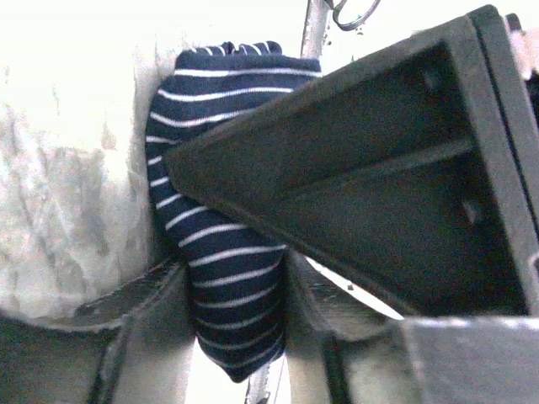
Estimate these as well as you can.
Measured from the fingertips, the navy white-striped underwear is 2.7 in away.
